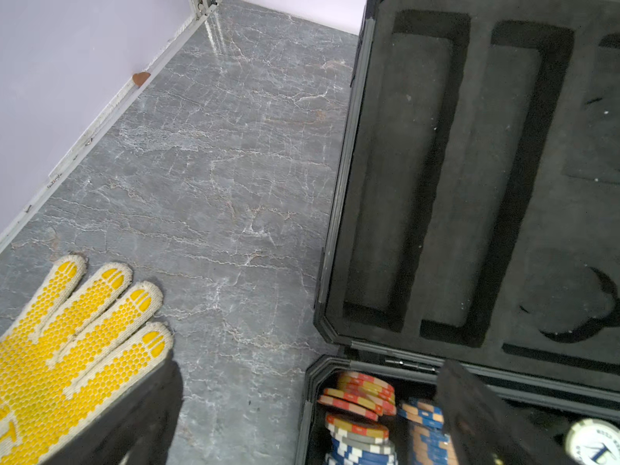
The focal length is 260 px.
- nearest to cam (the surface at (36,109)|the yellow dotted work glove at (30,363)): the yellow dotted work glove at (30,363)
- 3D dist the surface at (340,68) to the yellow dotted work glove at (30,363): 425 mm
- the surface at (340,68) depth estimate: 347 mm
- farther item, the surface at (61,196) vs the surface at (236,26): the surface at (236,26)
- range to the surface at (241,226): 256 mm
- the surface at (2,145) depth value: 264 mm
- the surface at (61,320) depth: 206 mm
